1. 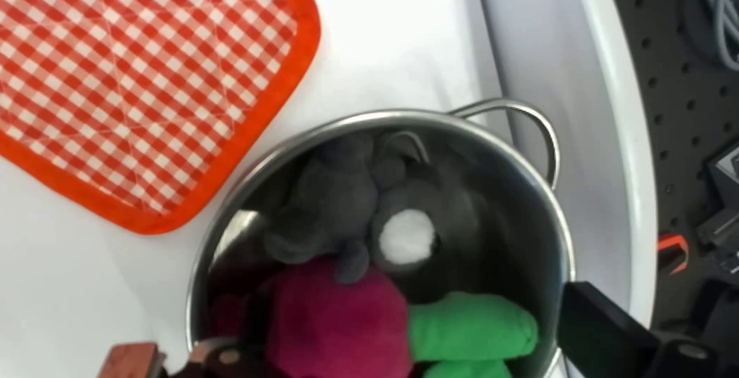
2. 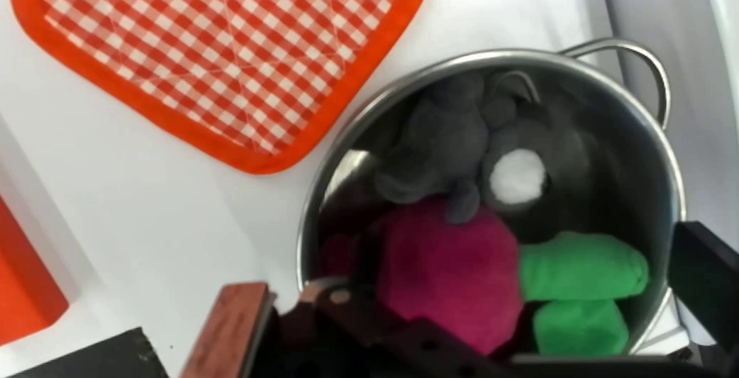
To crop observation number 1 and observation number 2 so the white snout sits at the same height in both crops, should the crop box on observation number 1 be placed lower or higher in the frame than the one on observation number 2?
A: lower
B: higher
A
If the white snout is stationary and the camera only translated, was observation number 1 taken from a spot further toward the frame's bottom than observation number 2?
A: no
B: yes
A
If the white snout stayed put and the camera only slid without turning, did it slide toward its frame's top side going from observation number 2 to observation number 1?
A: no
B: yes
B
